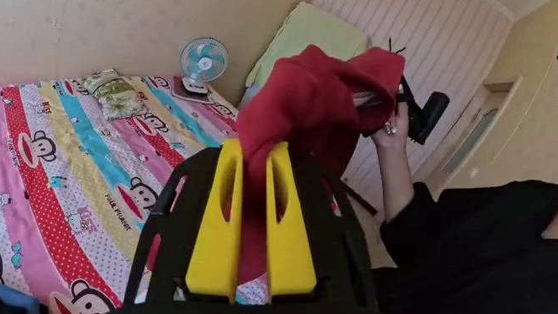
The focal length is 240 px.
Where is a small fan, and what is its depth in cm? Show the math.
Location: (203, 62)
Endpoints: (182, 50), (218, 77)
Span in pixels = sqrt((218 - 182)**2 + (77 - 50)**2) = 45 px
Actual span ~ 33.9 cm
Depth = focal length * actual span / span in pixels = 240 * 33.9 / 45 = 180.8 cm
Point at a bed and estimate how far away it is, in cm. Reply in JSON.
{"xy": [59, 178], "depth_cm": 70.3}
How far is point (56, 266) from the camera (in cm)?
49.1
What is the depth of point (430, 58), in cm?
220.3
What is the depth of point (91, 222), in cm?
66.4
